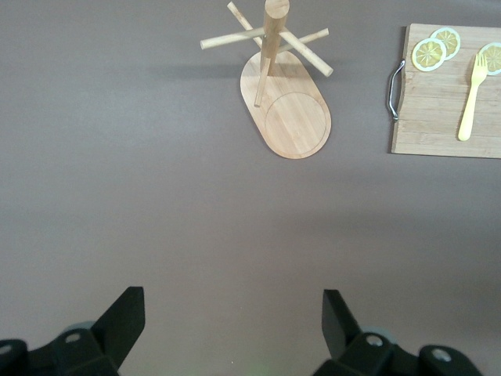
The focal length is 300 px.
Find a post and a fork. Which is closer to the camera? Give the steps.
Post: at (272, 29), depth: about 33.4 cm
Fork: at (479, 74), depth: about 56.7 cm
Comparison: 33.4 < 56.7
Closer: post
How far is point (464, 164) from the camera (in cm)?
61.8
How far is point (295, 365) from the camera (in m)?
0.696
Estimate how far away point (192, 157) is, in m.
0.616
